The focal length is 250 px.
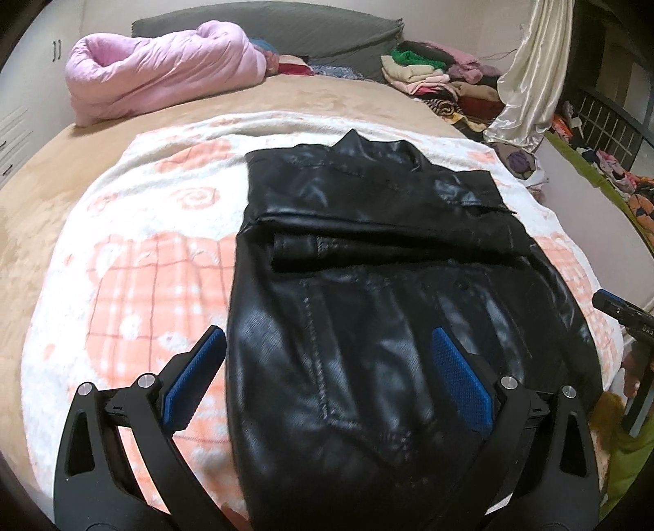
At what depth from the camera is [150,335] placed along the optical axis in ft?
0.547

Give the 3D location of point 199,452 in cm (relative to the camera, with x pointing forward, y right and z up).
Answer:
(11.7, -8.6, -13.0)

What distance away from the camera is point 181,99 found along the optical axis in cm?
65.3

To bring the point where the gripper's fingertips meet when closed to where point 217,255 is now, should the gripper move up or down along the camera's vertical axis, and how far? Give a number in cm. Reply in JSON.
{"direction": "up", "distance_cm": 4.0}

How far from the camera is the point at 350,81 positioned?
130.4cm

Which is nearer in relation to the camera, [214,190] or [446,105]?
[214,190]

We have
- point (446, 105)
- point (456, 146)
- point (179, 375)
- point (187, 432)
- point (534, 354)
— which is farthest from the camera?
point (446, 105)

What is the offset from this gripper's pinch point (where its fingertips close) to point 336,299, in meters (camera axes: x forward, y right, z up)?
(0.082, 0.008, 0.002)

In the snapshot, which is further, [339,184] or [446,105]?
[446,105]

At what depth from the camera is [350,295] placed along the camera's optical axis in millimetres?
219

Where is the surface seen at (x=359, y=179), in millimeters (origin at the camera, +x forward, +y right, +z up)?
(312, 42, 105)

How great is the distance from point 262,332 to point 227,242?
4.66 inches

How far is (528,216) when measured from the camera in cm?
44.1

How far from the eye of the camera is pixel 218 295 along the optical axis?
0.206 m

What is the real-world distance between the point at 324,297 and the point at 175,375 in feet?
0.494

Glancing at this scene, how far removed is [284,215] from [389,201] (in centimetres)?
13.1

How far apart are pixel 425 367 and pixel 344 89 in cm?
127.0

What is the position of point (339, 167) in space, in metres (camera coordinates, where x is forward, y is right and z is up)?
(0.316, 0.016, 0.123)

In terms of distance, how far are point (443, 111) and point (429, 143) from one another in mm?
1070

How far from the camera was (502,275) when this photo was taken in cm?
27.9

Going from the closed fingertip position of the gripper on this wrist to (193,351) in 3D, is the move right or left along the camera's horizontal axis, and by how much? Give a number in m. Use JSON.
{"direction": "left", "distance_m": 0.053}

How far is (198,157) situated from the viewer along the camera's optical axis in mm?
360

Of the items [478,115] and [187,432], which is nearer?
[187,432]

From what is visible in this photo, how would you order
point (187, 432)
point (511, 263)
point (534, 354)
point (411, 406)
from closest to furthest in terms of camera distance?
1. point (187, 432)
2. point (411, 406)
3. point (534, 354)
4. point (511, 263)

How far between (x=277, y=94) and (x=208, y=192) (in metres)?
0.714

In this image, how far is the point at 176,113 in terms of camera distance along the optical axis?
1.881 ft

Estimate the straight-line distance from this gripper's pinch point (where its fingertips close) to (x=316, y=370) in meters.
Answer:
0.055
